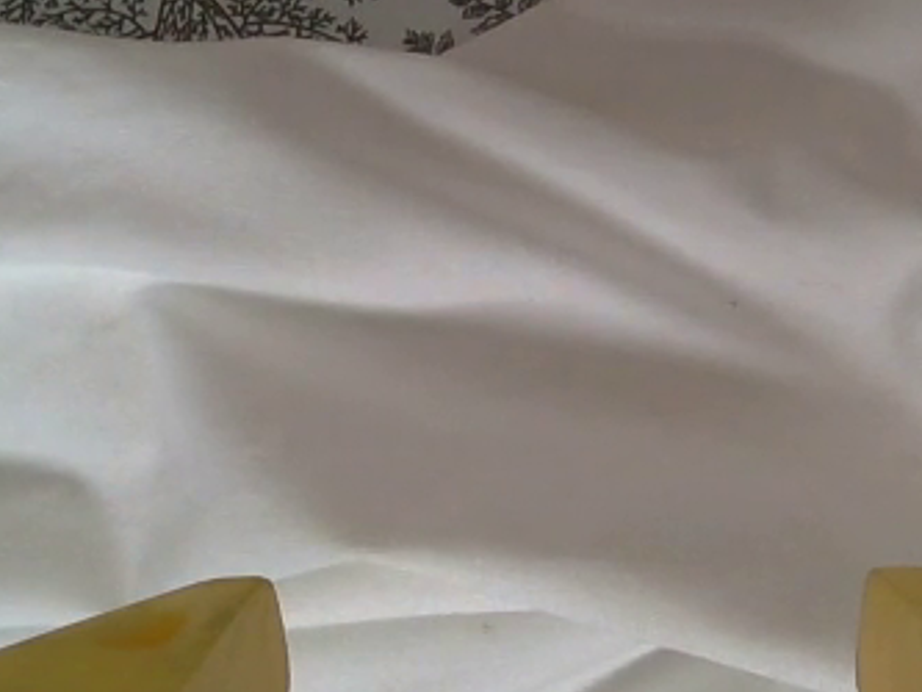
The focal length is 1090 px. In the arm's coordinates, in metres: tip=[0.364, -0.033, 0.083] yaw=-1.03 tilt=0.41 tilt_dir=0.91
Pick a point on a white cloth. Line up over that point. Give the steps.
White cloth: pixel (580, 350)
Going straight down, the gripper lands at: (635, 435)
Offset right in the image ~ -0.008 m
Offset up in the image ~ 0.012 m
Image right, in the arm's axes = (cos(yaw), sin(yaw)) = (cos(-1.03), sin(-1.03)) = (0.515, -0.857)
Image up, in the arm's axes = (-sin(yaw), cos(yaw)) = (0.857, 0.515)
Move = offset right * image right + offset up * image up = -0.008 * (0.515, -0.857) + 0.012 * (0.857, 0.515) = (0.006, 0.013) m
Target = tip + move = (0.364, -0.033) + (0.006, 0.013) = (0.370, -0.020) m
Distance to move = sqrt(0.006**2 + 0.013**2) = 0.014 m
Lined up to begin with (within 0.02 m)? 0.014 < 0.02, so yes
